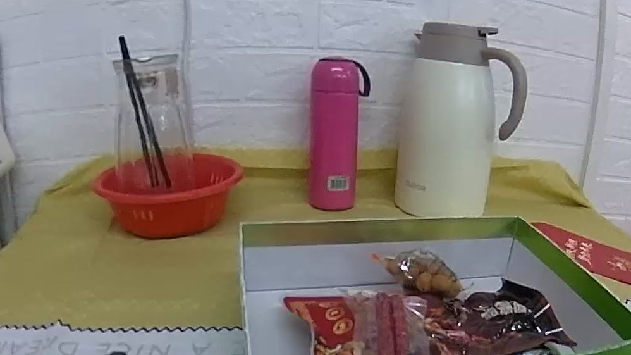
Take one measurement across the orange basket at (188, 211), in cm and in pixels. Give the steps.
True size ≈ 14.4 cm
Opposite edges: (111, 207), (232, 187)
Size in pixels = sqrt((232 - 111)^2 + (207 - 187)^2) = 123 px
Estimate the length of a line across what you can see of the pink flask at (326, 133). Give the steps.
True size ≈ 6.1 cm
Opposite edges: (310, 133), (357, 135)
Size in pixels = sqrt((357 - 310)^2 + (135 - 133)^2) = 47 px
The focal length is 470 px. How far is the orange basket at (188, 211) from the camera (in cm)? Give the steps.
Distance from the camera = focal length * true size / size in pixels = 470 * 14.4 / 123 = 55.0 cm
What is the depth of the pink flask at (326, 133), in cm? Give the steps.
Distance from the camera = focal length * true size / size in pixels = 470 * 6.1 / 47 = 61.0 cm
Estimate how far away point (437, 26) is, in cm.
52.5
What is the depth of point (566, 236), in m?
0.55
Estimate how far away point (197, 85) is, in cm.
63.2
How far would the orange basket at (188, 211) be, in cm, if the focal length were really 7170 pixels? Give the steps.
Distance from the camera = focal length * true size / size in pixels = 7170 * 14.4 / 123 = 839.4 cm
